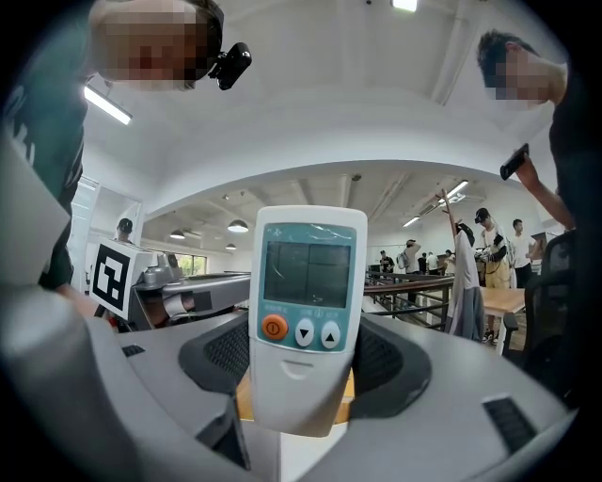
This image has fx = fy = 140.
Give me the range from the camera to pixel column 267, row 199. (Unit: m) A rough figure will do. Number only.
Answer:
4.3
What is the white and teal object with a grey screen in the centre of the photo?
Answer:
It is a remote control.
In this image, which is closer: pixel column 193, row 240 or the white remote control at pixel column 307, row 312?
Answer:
white remote control at pixel column 307, row 312
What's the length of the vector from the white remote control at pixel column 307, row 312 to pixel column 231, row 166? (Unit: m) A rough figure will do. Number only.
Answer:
1.9
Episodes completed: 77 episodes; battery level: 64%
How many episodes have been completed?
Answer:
A total of 77 episodes have been completed.
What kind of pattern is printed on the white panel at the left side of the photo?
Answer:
A black-and-white square marker pattern
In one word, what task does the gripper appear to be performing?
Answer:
Grasping
